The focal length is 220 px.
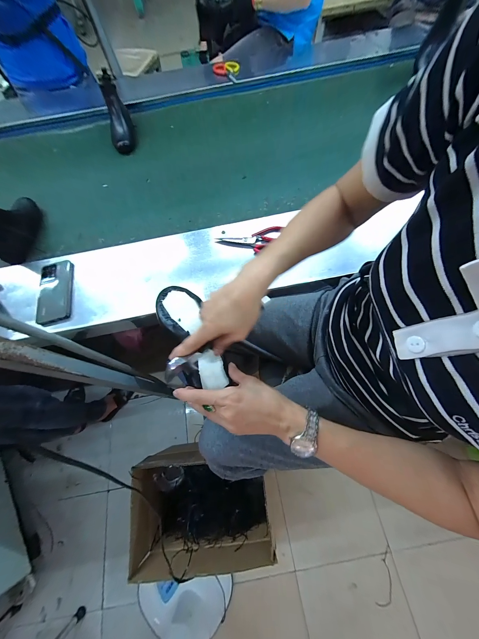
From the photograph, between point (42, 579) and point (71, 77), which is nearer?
point (42, 579)

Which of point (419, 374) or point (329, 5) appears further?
point (329, 5)

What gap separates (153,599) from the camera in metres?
0.940

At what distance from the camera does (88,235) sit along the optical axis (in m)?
0.660

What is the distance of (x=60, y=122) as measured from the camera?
905 mm

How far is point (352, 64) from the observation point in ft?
2.995

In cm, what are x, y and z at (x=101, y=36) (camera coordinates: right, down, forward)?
(-58.0, -118.8, 91.1)

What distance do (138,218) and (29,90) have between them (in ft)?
3.451

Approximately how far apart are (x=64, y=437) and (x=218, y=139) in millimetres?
1580

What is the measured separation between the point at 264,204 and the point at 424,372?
619 mm

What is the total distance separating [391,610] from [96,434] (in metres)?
1.507

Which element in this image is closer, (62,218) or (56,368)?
(56,368)

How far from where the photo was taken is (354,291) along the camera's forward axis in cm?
43.1

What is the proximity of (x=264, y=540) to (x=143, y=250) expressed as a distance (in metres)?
1.026

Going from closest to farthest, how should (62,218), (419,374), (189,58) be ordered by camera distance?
(419,374) → (62,218) → (189,58)

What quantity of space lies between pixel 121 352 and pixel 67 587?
0.981m

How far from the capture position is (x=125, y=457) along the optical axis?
1100 millimetres

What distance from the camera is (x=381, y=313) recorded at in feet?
0.734

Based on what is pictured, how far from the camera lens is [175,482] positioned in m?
0.902

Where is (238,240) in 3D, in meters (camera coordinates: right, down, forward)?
(-0.003, -0.211, 0.580)

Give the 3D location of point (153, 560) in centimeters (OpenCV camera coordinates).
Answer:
(-27.1, 76.4, 68.8)

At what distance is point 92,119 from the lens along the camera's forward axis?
0.898m

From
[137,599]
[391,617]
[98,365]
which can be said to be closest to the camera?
[98,365]
